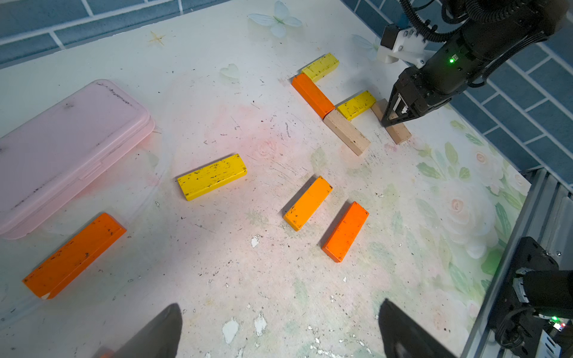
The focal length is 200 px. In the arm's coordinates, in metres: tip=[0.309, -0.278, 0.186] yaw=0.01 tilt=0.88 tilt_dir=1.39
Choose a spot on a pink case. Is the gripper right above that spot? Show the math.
Pink case: pixel (64, 147)
Spot straight below the gripper: (249, 289)
Offset right in the image ≈ -0.223 m
Offset up in the image ≈ 0.143 m
Image right, in the arm's axes = (cos(yaw), sin(yaw)) = (cos(0.01), sin(0.01)) = (1.000, 0.010)
Image up, in the arm's axes = (-sin(yaw), cos(yaw)) = (-0.010, 1.000)
Move = offset right · image right + offset up · image up = -0.223 · (1.000, 0.010) + 0.143 · (-0.010, 1.000) = (-0.224, 0.141) m
Goal = tip + move = (0.309, -0.278) + (-0.224, 0.141) = (0.085, -0.137) m
Length of the move = √((-0.224)² + 0.141²) = 0.265 m
Lined up (within 0.02 m)? 0.265 ≥ 0.02, so no
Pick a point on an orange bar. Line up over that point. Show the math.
Orange bar: pixel (303, 83)
Spot straight below the gripper: (249, 289)
Offset right in the image ≈ 0.076 m
Offset up in the image ≈ 0.313 m
Image right, in the arm's axes = (cos(yaw), sin(yaw)) = (cos(0.01), sin(0.01)) = (1.000, 0.010)
Image up, in the arm's axes = (-sin(yaw), cos(yaw)) = (-0.010, 1.000)
Move = offset right · image right + offset up · image up = 0.076 · (1.000, 0.010) + 0.313 · (-0.010, 1.000) = (0.073, 0.314) m
Goal = tip + move = (0.309, -0.278) + (0.073, 0.314) = (0.382, 0.036) m
Length of the move = √(0.073² + 0.314²) = 0.322 m
Lined up before moving (within 0.02 m)? 0.322 ≥ 0.02, so no
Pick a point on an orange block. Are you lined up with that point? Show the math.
Orange block: pixel (60, 269)
Spot straight below the gripper: (249, 289)
Offset right in the image ≈ -0.198 m
Offset up in the image ≈ 0.020 m
Image right, in the arm's axes = (cos(yaw), sin(yaw)) = (cos(0.01), sin(0.01)) = (1.000, 0.010)
Image up, in the arm's axes = (-sin(yaw), cos(yaw)) = (-0.010, 1.000)
Move = offset right · image right + offset up · image up = -0.198 · (1.000, 0.010) + 0.020 · (-0.010, 1.000) = (-0.198, 0.018) m
Goal = tip + move = (0.309, -0.278) + (-0.198, 0.018) = (0.111, -0.260) m
Length of the move = √((-0.198)² + 0.018²) = 0.199 m
Lined up (within 0.02 m)? 0.199 ≥ 0.02, so no
